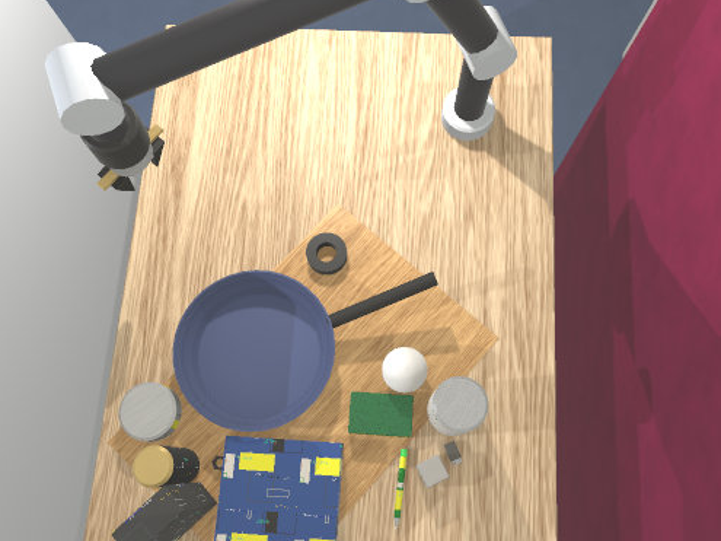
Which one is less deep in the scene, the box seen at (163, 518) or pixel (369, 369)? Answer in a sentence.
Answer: Looking at the box seen at (163, 518) and pixel (369, 369), what sits nearer the lens is the box seen at (163, 518).
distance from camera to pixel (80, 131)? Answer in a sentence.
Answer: Pixel (80, 131) lies at roughly 70.7 centimetres from the camera.
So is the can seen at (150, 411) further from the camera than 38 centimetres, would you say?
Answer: yep
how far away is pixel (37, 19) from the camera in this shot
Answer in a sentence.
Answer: Pixel (37, 19) sits 112.3 centimetres from the camera.
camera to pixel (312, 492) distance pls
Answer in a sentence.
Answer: The camera sees pixel (312, 492) at a depth of 90.1 centimetres.
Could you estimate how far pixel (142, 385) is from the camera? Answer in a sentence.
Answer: The z-distance from the camera to pixel (142, 385) is 95.2 centimetres.
